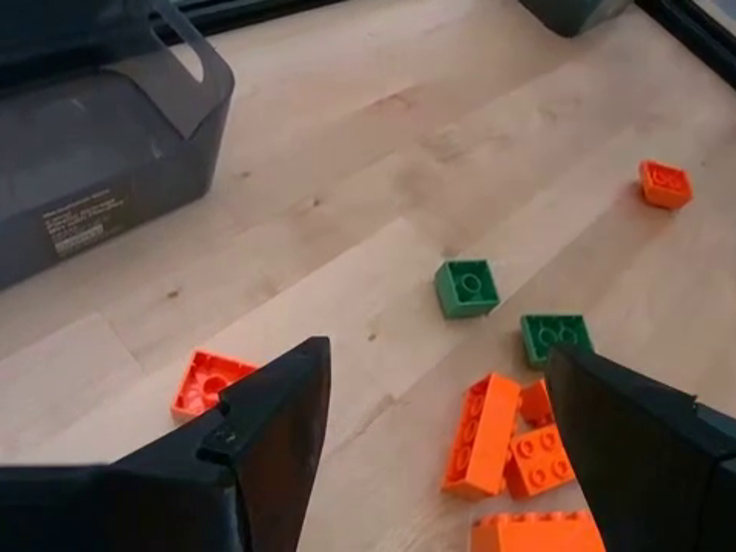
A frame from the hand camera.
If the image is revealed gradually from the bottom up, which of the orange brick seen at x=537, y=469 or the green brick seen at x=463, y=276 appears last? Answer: The green brick
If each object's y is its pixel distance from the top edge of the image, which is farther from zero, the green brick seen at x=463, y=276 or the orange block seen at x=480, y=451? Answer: The orange block
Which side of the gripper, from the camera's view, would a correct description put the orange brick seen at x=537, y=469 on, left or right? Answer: Right
